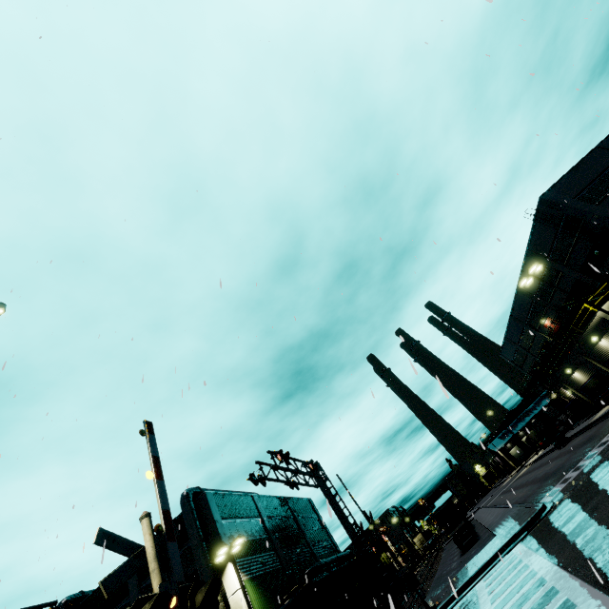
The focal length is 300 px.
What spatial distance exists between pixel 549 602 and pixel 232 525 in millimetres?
26548

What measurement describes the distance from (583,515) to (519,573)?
10.1ft

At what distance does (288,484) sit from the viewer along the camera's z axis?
58.6ft

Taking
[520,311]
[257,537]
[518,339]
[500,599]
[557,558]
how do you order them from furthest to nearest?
[518,339], [520,311], [257,537], [500,599], [557,558]

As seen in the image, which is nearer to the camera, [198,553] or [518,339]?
[198,553]

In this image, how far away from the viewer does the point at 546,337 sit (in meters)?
44.7

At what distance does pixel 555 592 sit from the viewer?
24.7 ft

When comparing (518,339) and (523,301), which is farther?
(518,339)

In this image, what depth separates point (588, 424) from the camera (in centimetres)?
2980

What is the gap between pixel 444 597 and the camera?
627 inches

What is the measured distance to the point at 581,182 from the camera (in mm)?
29219

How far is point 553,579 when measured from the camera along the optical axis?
819cm

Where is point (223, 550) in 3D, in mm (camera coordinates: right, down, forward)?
(-5995, 18125, 22438)

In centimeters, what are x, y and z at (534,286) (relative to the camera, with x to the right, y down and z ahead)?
(2995, -229, 3969)

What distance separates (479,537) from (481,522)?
3.42 meters

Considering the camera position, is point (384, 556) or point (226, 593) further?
point (384, 556)

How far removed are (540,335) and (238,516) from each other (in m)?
47.4

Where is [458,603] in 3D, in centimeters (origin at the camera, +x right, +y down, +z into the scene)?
(714, 1391, 1416)

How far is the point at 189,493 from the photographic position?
1046 inches

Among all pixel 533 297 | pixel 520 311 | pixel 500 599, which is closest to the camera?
pixel 500 599

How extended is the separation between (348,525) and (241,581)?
33.2ft

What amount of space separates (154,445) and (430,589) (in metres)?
28.7

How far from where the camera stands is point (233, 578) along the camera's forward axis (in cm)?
2255
